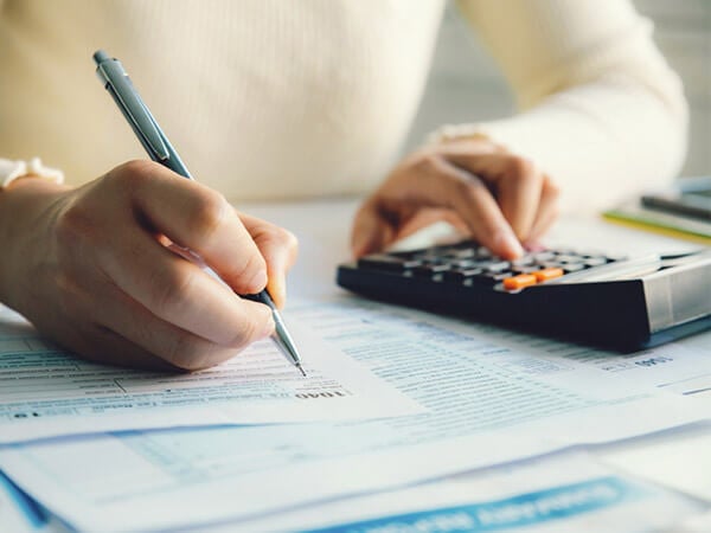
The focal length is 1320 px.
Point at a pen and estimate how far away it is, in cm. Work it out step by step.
Location: (174, 164)
Endpoints: (96, 52), (305, 374)
Size in the image = √((305 − 96)² + (374 − 52)²) = 384 px
Real size ≈ 13.2 cm
Distance from the camera = focal length × real size / size in the image = 1320 × 13.2 / 384 = 45.4 cm
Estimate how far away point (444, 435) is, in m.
0.386
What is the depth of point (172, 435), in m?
0.383
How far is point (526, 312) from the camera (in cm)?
48.1
